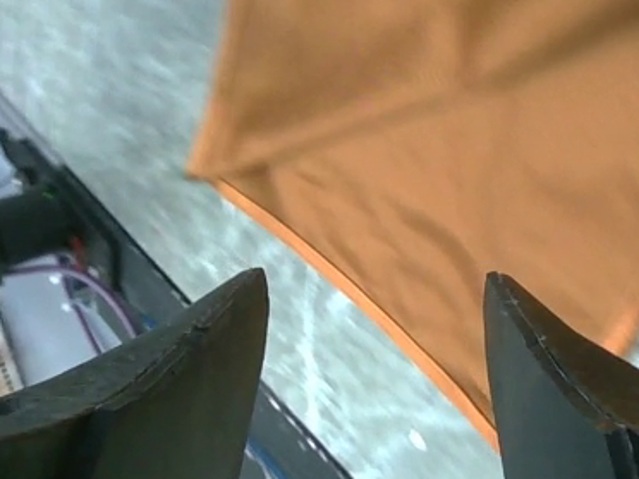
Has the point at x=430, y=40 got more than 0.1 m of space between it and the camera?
yes
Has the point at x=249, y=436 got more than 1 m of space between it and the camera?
no
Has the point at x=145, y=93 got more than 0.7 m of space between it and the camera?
no
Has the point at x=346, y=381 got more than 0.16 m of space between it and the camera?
yes
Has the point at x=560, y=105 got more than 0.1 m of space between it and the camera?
yes
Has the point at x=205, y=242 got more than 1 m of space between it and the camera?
no
